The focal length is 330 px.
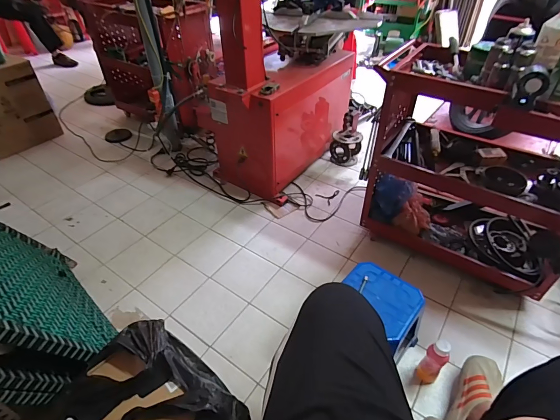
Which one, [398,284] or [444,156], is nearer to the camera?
[398,284]

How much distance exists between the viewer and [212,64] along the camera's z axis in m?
2.235

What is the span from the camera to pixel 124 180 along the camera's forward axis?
1.925m

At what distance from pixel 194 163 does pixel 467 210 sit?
4.826 feet

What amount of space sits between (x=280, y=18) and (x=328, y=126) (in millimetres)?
651

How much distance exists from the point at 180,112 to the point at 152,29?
20.67 inches

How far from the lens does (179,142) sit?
7.297 feet

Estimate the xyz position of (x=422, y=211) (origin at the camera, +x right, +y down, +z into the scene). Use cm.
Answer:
(59.4, 0.7, 138.8)

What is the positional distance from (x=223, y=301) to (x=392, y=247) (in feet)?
2.470

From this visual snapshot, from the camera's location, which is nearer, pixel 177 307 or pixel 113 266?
pixel 177 307

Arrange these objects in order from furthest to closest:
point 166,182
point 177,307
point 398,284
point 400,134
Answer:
point 166,182 → point 400,134 → point 177,307 → point 398,284

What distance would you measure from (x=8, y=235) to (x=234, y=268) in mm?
765

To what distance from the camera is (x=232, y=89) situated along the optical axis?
1460mm

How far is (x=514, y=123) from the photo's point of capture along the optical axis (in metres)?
1.331

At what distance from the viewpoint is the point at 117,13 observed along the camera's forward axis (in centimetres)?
186.8

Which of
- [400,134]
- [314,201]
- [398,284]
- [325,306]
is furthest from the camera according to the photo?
[314,201]

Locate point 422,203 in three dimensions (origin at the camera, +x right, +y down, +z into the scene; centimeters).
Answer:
(65.3, -3.2, 152.0)

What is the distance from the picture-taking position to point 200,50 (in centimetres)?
213.4

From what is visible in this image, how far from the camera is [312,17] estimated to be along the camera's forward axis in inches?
68.43

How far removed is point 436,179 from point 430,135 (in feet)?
0.708

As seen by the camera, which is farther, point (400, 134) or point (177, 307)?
point (400, 134)

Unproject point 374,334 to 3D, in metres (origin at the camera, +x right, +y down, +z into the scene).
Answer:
(0.171, 0.225, 0.601)

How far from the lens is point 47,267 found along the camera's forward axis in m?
1.077
